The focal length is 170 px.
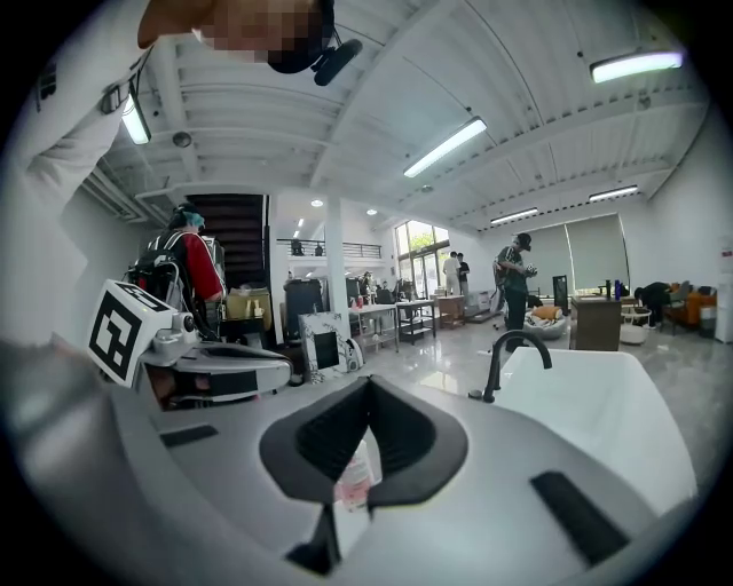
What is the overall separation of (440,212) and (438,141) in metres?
2.50

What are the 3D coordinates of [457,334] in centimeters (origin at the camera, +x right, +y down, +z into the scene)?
(200.6, 93.2, 349.0)

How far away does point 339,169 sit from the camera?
93.40 inches

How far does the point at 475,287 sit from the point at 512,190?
3279 mm

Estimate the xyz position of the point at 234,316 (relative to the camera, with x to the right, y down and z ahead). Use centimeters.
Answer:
(-166.6, 30.0, 184.5)

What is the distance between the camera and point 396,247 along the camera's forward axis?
6056mm

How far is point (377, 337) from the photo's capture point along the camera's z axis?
3012 millimetres

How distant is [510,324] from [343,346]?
239.4 cm

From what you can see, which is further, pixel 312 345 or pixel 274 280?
pixel 274 280

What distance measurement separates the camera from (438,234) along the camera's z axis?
5469 mm

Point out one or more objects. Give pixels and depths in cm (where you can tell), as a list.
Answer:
- black faucet [495, 369]: 49.5 cm
- pink-capped bottle [357, 470]

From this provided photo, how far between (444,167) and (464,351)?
10.074 feet

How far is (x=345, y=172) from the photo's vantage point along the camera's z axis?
244.2cm

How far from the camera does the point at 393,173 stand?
8.368ft

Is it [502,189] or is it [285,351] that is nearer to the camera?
[285,351]

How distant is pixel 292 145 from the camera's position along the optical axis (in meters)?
1.73

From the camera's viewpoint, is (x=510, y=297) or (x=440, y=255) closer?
(x=510, y=297)

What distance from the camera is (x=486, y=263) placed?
4.91 meters
